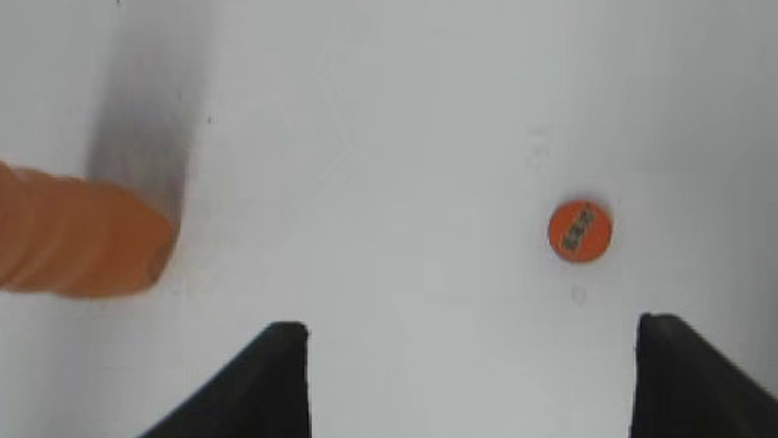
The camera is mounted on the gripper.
Prompt: Where is the bottle left-right relative to the gripper fingers, and how far, in metres?
Response: 0.170 to the left

Prompt: How far away along the pointing direction is the orange cap from the gripper fingertips, in metres?
Response: 0.214

Prompt: Need the left-right offset of the orange cap wrt the fingertips. I need it in metres.
Response: 0.054 to the right

Prompt: What's the approach-axis offset to the bottle from the fingertips, in metres?
Response: 0.196

